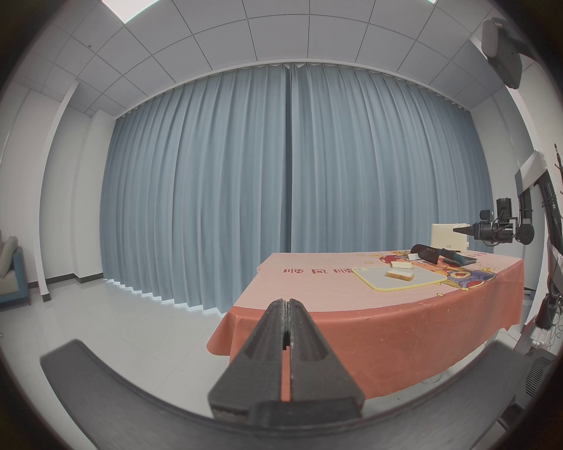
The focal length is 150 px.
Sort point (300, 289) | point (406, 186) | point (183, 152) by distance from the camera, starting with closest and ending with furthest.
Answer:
point (300, 289)
point (406, 186)
point (183, 152)

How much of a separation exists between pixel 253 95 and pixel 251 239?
1577mm

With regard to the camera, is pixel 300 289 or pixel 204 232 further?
pixel 204 232

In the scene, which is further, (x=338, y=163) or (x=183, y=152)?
(x=183, y=152)

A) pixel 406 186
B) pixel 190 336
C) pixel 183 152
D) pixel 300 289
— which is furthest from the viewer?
pixel 183 152

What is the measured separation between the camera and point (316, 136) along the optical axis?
1285 millimetres

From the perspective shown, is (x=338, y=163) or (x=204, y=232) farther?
(x=204, y=232)

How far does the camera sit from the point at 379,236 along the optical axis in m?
1.230

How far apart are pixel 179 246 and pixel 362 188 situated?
6.014 feet

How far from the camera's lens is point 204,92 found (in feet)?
4.682

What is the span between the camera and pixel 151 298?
1.317m

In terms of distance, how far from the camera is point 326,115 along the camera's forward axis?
1.302m

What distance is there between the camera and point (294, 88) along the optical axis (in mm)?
1317

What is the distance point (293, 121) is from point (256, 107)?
0.452 m

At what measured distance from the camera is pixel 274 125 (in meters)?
1.331

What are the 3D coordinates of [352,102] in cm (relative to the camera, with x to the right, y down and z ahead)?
(76.9, -130.3, 127.8)

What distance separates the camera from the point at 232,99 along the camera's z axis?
139.5 cm

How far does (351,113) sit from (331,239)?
1.289 m

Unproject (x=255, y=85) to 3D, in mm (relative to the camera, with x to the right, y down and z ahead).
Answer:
(-292, -1613, 1391)

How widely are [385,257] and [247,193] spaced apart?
3.788ft

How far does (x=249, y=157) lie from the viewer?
4.432 feet

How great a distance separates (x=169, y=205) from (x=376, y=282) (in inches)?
70.13

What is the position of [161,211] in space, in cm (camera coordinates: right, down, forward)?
(-128.0, -13.5, 139.1)
